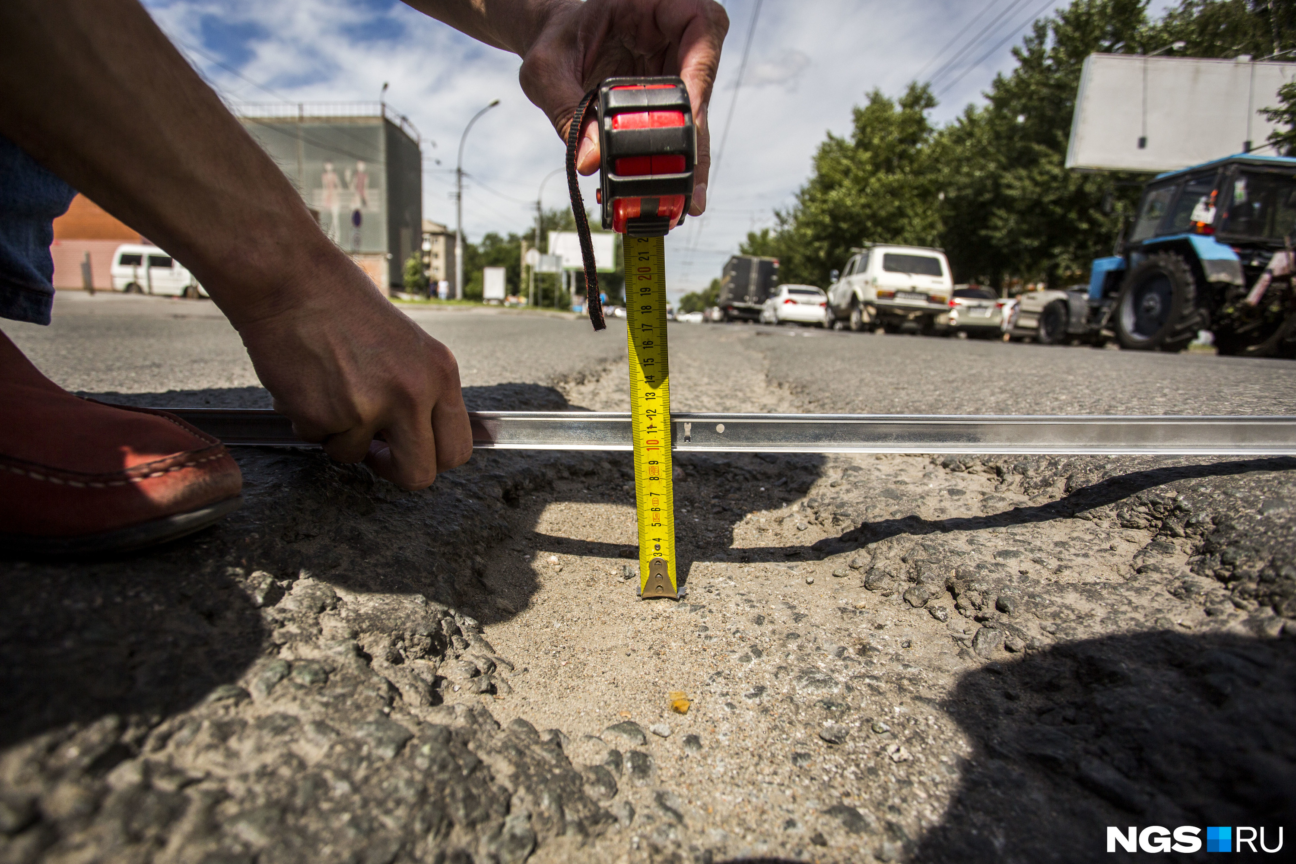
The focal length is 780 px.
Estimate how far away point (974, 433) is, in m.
0.48
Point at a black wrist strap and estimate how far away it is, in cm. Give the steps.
Pixel: (582, 219)
Opposite edges: (585, 95), (595, 328)
Size in the image = √((595 - 585)² + (328 - 95)²) = 233 px
Physical size ≈ 13.6 cm
Distance from the camera = focal length · physical size / size in the image = 780 · 13.6 / 233 = 45.5 cm
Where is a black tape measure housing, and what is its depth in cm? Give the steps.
Pixel: (646, 154)
Opposite edges: (646, 78), (646, 236)
Size in the image = 236 - 78 = 158 px
Physical size ≈ 7.9 cm
Distance from the camera = focal length · physical size / size in the image = 780 · 7.9 / 158 = 39.0 cm
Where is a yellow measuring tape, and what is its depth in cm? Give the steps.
Pixel: (649, 412)
Opposite edges: (642, 239), (657, 596)
Size in the image = √((657 - 642)² + (596 - 239)²) = 357 px
Physical size ≈ 21.3 cm
Distance from the camera = focal length · physical size / size in the image = 780 · 21.3 / 357 = 46.5 cm
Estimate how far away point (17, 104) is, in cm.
27.4
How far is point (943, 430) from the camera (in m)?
0.48
